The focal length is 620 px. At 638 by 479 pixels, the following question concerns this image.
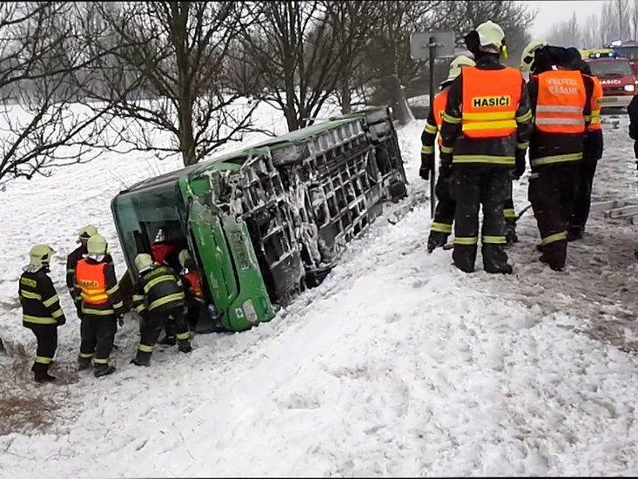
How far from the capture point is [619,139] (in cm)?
1188

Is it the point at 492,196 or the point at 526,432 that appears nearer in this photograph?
the point at 526,432

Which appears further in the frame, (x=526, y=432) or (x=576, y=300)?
(x=576, y=300)

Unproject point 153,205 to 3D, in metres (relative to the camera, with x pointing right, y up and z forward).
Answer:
(-1.76, 0.36, 6.48)

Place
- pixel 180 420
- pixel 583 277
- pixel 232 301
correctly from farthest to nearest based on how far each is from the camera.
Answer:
pixel 232 301
pixel 583 277
pixel 180 420

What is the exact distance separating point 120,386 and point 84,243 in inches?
73.0

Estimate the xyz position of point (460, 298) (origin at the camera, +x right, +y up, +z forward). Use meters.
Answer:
(1.02, -0.43, 4.52)

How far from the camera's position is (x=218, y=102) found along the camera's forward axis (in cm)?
924

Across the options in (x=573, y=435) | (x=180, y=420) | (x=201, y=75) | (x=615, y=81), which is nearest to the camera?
(x=573, y=435)

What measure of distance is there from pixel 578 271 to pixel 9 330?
6880mm

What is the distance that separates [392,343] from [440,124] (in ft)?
7.02

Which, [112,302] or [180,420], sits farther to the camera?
[112,302]

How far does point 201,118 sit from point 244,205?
322 cm

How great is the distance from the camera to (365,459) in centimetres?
256

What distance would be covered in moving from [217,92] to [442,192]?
14.6ft

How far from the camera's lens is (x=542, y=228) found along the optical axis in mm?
5154

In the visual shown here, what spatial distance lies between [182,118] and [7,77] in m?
2.62

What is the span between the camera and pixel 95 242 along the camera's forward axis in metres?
6.08

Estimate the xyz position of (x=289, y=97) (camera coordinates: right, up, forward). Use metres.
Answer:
(-0.48, 2.28, 9.85)

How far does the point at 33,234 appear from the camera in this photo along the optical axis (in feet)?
42.9

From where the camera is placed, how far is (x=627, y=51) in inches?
435

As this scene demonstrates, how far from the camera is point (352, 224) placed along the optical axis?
25.6 feet

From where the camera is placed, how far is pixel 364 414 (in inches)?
123
